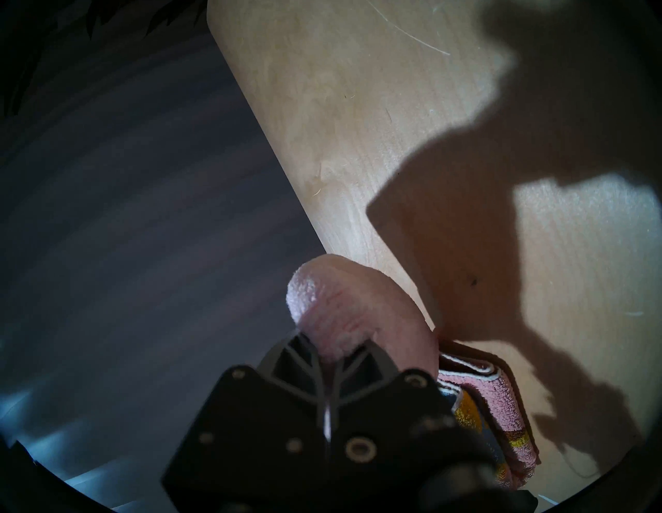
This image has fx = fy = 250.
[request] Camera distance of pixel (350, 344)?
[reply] 0.106 m
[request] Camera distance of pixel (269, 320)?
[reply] 0.941 m
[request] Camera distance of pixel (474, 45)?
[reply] 0.104 m
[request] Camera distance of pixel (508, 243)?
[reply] 0.151 m
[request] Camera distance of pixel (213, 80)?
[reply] 0.788 m
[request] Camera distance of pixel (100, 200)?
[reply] 0.689 m
